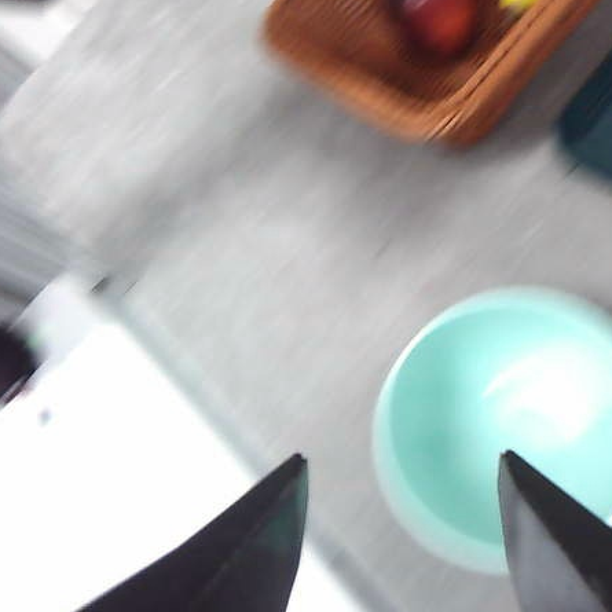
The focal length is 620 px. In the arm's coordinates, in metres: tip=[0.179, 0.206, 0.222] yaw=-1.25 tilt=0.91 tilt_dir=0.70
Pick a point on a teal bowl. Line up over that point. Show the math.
Teal bowl: pixel (531, 373)
Going straight down, the gripper lands at: (585, 562)
Error right in the picture ≈ -0.015 m
Error up in the picture ≈ 0.094 m
Picture right, in the arm's axes = (cos(yaw), sin(yaw)) = (cos(-1.25), sin(-1.25)) = (0.315, -0.949)
Picture up, in the arm's axes = (-sin(yaw), cos(yaw)) = (0.949, 0.315)
Move = error right × picture right + error up × picture up = -0.015 × (0.315, -0.949) + 0.094 × (0.949, 0.315) = (0.084, 0.044) m
New position = tip + move = (0.179, 0.206) + (0.084, 0.044) = (0.263, 0.250) m
Distance to move = √(0.084² + 0.044²) = 0.095 m
Lined up to begin with (within 0.02 m)? 0.095 ≥ 0.02, so no
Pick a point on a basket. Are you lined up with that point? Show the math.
Basket: pixel (344, 43)
Going straight down, the gripper lands at: (585, 562)
Error right in the picture ≈ -0.121 m
Error up in the picture ≈ 0.351 m
Picture right, in the arm's axes = (cos(yaw), sin(yaw)) = (cos(-1.25), sin(-1.25)) = (0.315, -0.949)
Picture up, in the arm's axes = (-sin(yaw), cos(yaw)) = (0.949, 0.315)
Move = error right × picture right + error up × picture up = -0.121 × (0.315, -0.949) + 0.351 × (0.949, 0.315) = (0.295, 0.225) m
New position = tip + move = (0.179, 0.206) + (0.295, 0.225) = (0.474, 0.431) m
Distance to move = √(0.295² + 0.225²) = 0.371 m
Lined up (within 0.02 m)? 0.371 ≥ 0.02, so no
